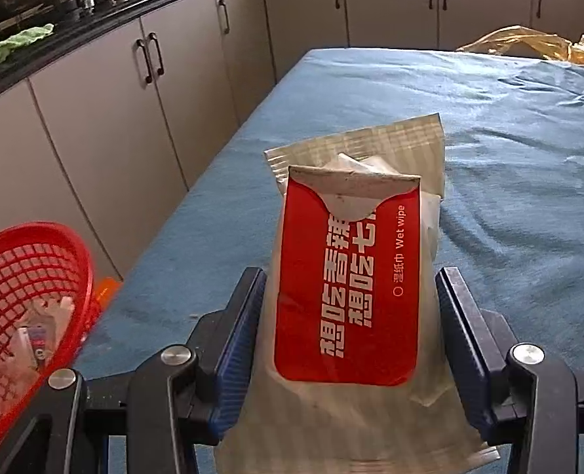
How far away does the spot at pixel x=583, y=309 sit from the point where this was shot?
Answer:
Estimated at 17.0 centimeters.
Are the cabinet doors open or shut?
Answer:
The cabinet doors in view are shut.
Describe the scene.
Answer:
A red packet with white Chinese writing and a clear wrapper is between two dark gripper fingers, above a blue-covered surface. A red basket holding some packets is on the left. Pale cabinets with dark handles are in the background.
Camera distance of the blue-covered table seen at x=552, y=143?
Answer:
Its depth is about 28.2 centimeters.
